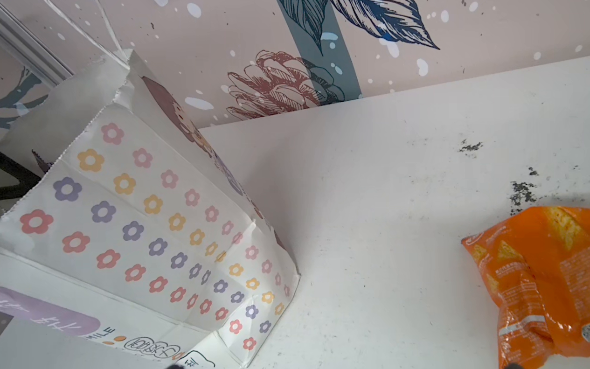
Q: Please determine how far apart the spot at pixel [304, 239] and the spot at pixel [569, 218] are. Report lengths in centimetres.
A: Best guess: 29.3 centimetres.
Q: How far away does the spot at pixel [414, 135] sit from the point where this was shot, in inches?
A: Its depth is about 17.4 inches.
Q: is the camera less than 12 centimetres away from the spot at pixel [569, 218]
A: No.
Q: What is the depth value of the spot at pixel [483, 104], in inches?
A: Roughly 16.3 inches from the viewpoint.
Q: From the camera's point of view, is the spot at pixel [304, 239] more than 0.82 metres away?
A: No.
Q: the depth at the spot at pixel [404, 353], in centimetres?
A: Its depth is about 28.0 centimetres.
